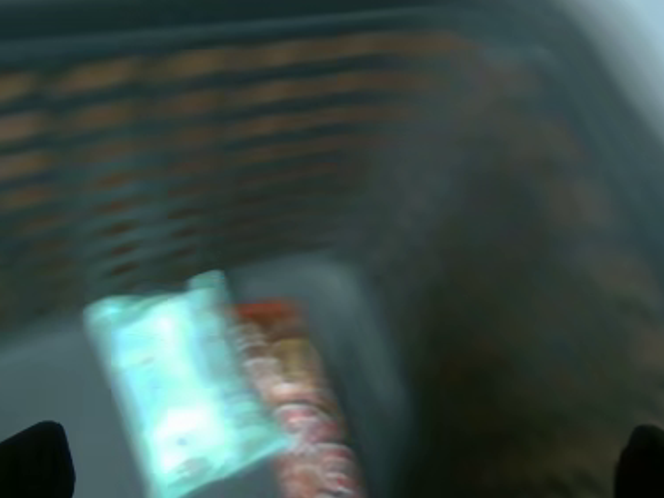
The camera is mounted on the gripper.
Prompt: How far from the tips of my gripper is the large grey slatted basket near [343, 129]?
Response: 25.2 cm

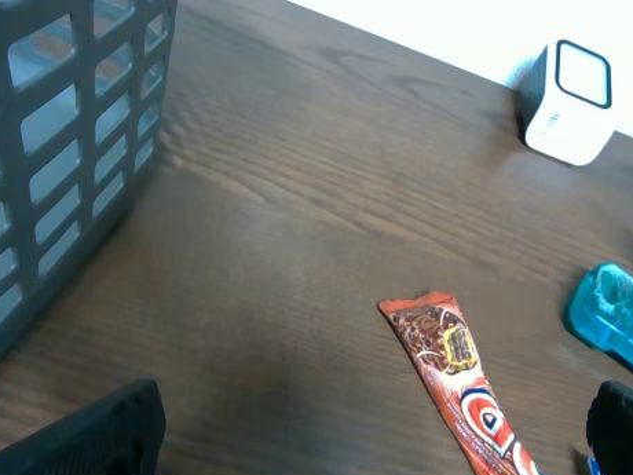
Prompt: How far from the tips of my gripper is the large grey slatted basket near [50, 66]?
Response: 13.4 cm

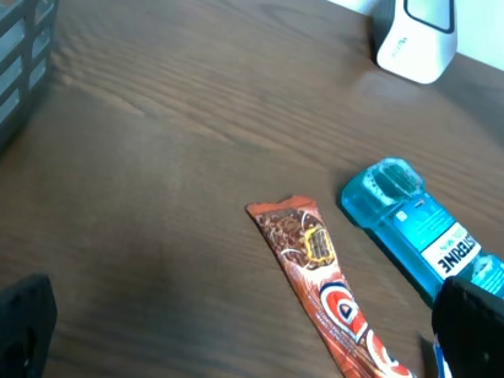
Prompt: How far from the tips of my gripper is the teal mouthwash bottle?
Response: 22.7 cm

